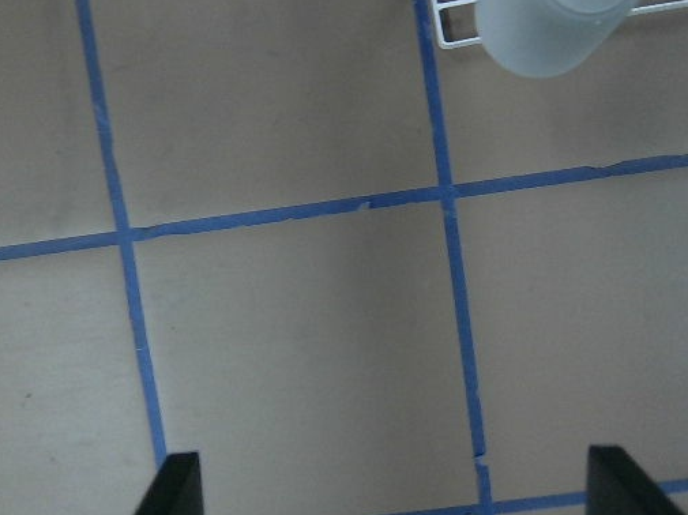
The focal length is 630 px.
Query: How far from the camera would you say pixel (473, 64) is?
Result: 43.9 centimeters
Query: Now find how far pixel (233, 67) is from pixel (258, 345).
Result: 20.4 centimeters
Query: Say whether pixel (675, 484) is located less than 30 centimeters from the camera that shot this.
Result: no
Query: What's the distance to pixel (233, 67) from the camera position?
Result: 44.6 centimeters
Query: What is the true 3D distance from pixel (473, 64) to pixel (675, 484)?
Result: 34.4 centimeters
